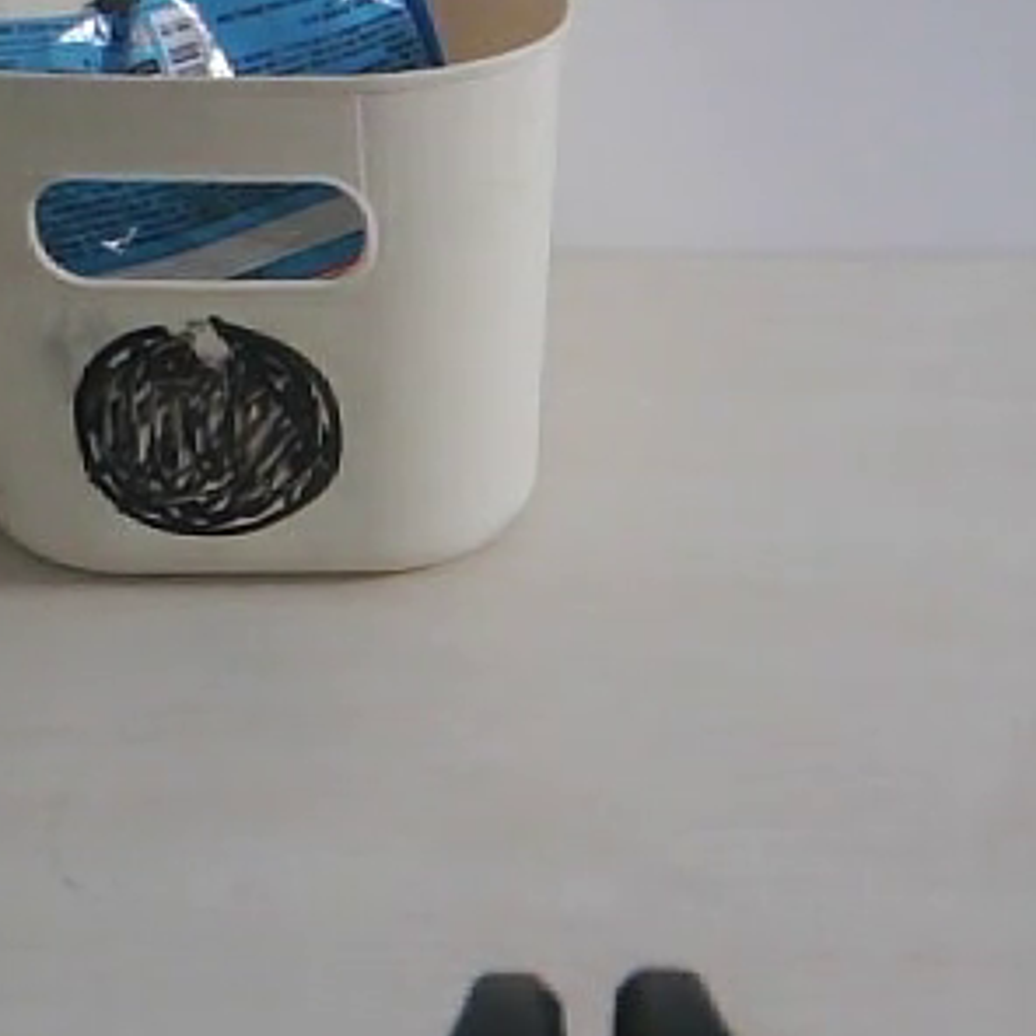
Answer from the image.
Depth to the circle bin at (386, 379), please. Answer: 43.6 centimetres.
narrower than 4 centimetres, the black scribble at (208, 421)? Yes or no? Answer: No.
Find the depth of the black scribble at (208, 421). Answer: 44.0 centimetres.
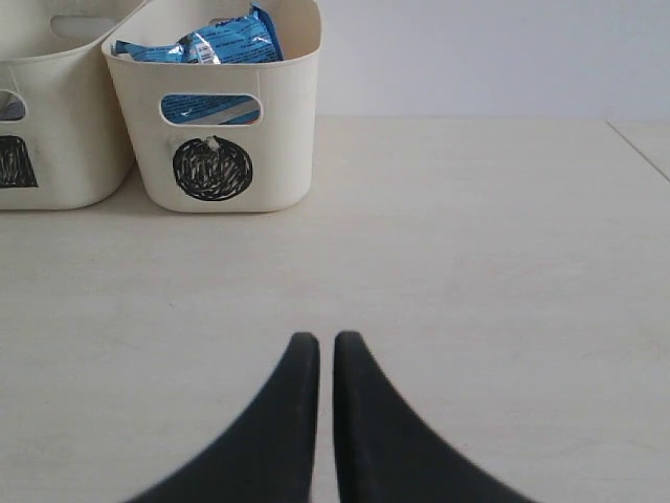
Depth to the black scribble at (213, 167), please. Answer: 44.0 centimetres.
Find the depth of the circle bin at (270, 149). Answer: 43.4 centimetres.
